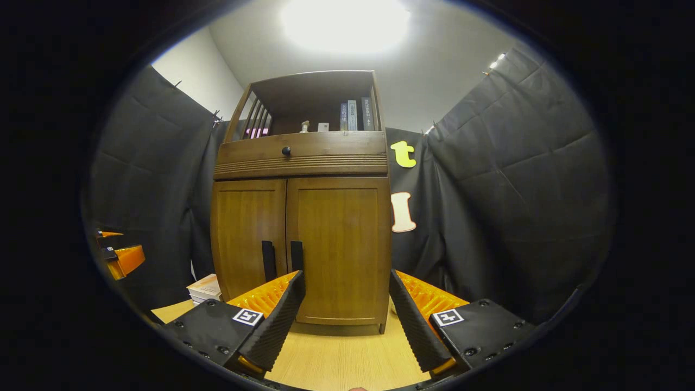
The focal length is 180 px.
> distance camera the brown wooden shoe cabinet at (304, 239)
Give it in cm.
43
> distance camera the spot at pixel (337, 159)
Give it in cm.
46
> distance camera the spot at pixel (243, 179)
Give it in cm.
45
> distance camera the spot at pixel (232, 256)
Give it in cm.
42
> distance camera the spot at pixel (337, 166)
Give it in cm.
46
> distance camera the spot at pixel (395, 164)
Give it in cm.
132
